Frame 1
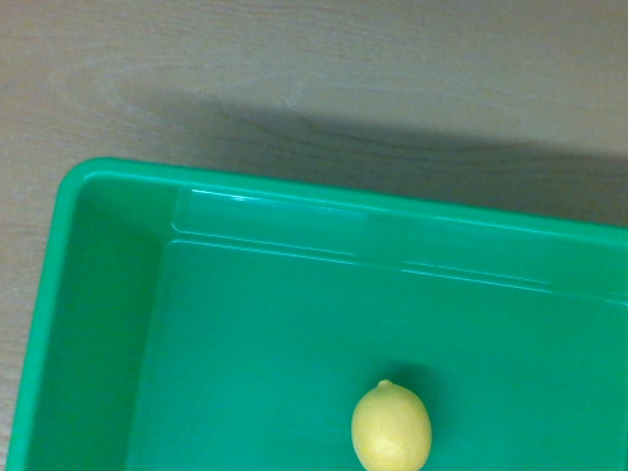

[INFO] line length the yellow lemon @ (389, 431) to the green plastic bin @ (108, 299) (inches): 7.8
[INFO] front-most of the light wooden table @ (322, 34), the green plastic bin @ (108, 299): green plastic bin
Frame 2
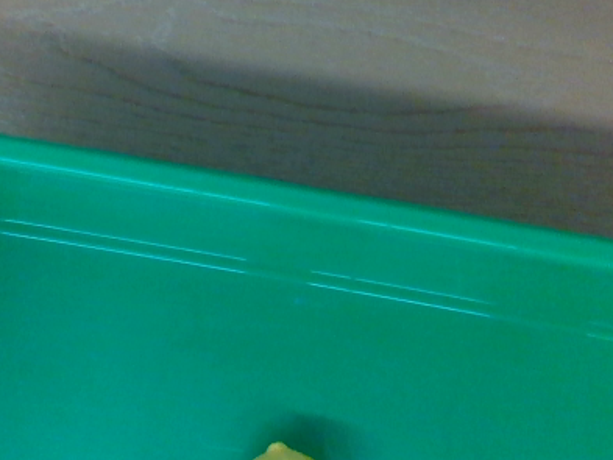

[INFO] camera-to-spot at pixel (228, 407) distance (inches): 18.8
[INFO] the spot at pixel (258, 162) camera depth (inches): 19.3
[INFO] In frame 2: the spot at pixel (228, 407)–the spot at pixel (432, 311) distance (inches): 4.5
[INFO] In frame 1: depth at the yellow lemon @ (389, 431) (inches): 19.4
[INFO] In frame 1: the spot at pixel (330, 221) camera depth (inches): 18.7
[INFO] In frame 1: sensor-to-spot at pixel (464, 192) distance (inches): 22.1
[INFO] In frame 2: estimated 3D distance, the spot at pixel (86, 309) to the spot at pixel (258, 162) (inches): 4.5
